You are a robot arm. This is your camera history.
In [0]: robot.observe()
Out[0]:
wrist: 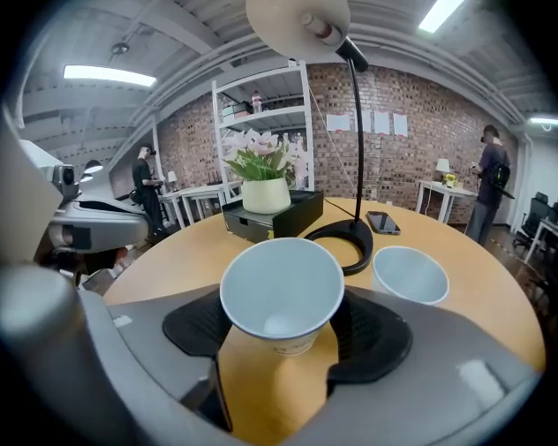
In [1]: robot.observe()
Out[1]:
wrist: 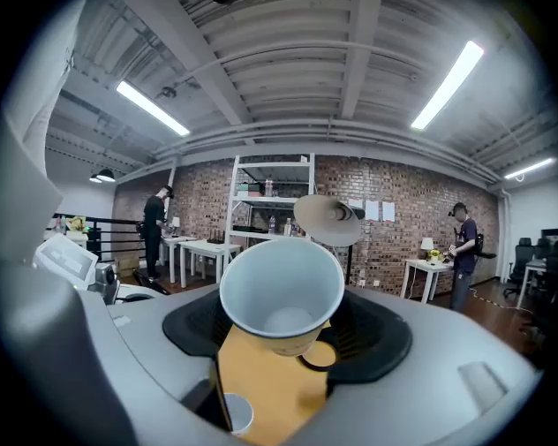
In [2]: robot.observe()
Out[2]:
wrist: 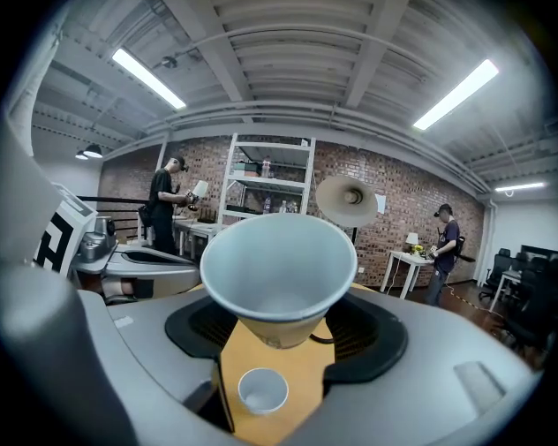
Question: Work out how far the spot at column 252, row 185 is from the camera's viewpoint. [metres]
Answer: The range from the camera to the spot at column 252, row 185 is 1.778 meters.

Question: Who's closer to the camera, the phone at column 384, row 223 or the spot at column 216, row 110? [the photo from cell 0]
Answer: From the camera's viewpoint, the closer of the phone at column 384, row 223 and the spot at column 216, row 110 is the phone at column 384, row 223.

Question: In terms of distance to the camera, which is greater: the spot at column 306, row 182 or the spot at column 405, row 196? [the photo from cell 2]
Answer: Of the spot at column 306, row 182 and the spot at column 405, row 196, the more remote from the camera is the spot at column 405, row 196.

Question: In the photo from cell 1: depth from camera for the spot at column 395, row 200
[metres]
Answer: In camera coordinates, the spot at column 395, row 200 has a depth of 1.633 meters.

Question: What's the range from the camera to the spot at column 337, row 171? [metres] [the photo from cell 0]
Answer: As far as I can tell, the spot at column 337, row 171 is 1.594 meters from the camera.

